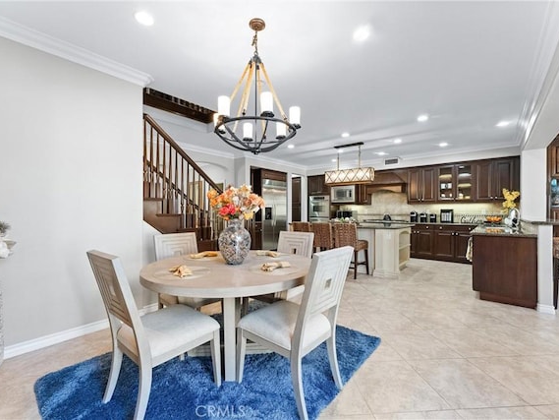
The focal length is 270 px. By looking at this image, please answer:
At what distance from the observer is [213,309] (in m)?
3.11

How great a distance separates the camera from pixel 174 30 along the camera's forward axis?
2083mm

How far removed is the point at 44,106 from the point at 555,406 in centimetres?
431

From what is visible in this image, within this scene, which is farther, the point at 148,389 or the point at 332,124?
the point at 332,124

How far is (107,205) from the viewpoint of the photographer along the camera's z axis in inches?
105

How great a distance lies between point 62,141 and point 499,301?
520 cm

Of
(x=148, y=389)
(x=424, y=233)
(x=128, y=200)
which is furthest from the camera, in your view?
(x=424, y=233)

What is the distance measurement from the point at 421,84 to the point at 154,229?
3478 mm

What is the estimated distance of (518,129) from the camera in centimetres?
465

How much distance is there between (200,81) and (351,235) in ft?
10.7

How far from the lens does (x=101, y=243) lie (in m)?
2.61

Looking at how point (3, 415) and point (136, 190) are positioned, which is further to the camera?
point (136, 190)

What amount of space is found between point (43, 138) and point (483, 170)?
7.41 meters

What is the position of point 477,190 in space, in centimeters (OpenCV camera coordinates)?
(433, -43, 596)

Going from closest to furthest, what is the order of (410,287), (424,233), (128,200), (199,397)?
(199,397)
(128,200)
(410,287)
(424,233)

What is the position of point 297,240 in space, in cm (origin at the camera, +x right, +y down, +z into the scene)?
(19, 33, 295)

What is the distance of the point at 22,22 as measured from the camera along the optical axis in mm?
2027

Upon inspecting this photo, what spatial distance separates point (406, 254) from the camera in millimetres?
5659

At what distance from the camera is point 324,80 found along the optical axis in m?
2.91

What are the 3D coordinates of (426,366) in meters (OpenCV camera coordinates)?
(1.12, 1.19, 2.07)

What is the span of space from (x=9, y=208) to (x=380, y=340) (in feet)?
11.0

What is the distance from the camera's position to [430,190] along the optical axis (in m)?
6.55
